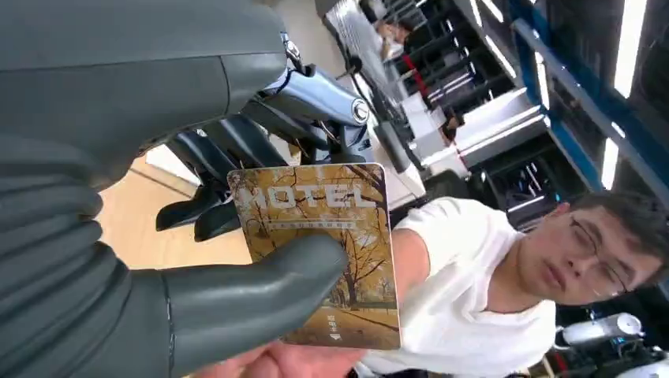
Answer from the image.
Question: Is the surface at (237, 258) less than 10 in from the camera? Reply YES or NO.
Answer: NO

